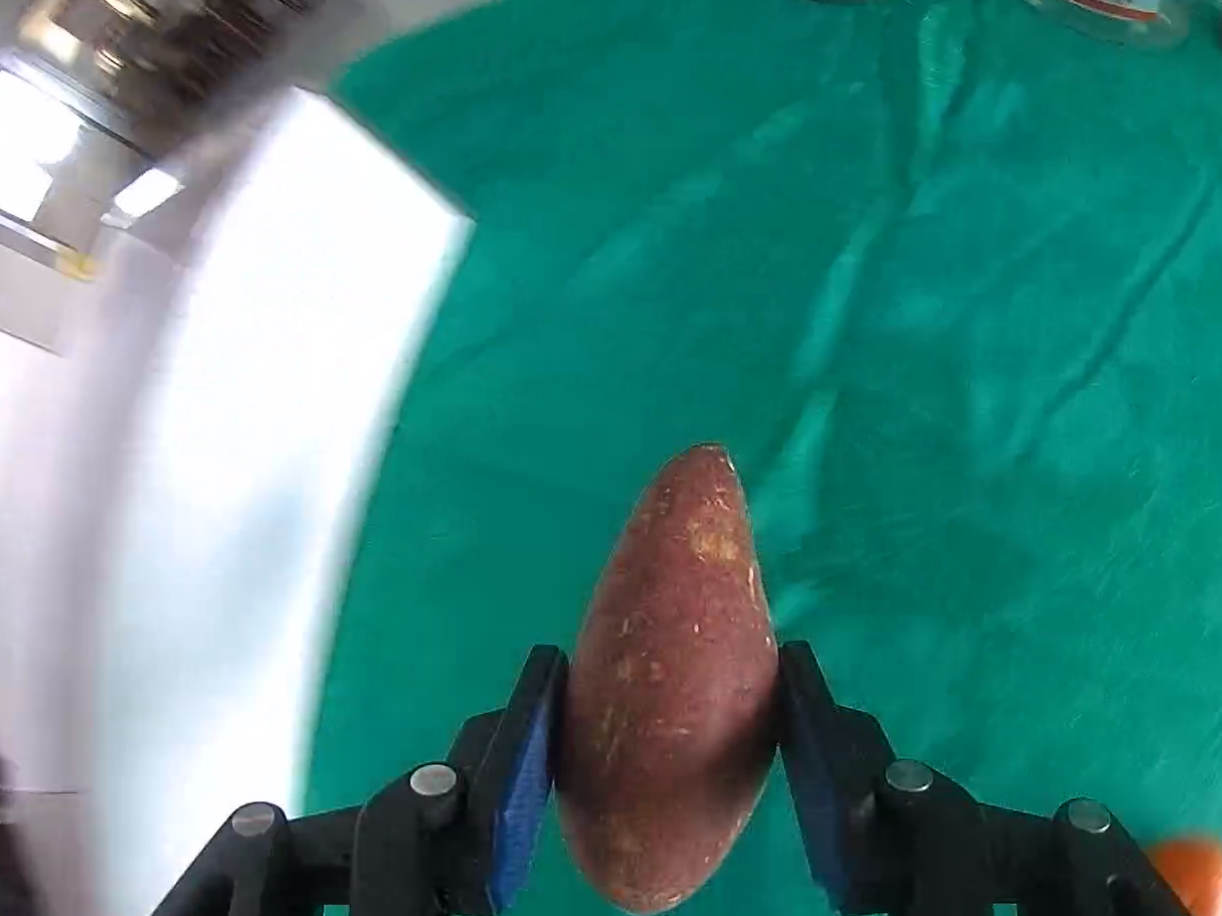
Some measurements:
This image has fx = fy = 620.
**Question:** The long reddish-brown sweet potato — depth, in centimeters? Just the number. Not visible? Then just say "N/A".
**Answer:** 9.3

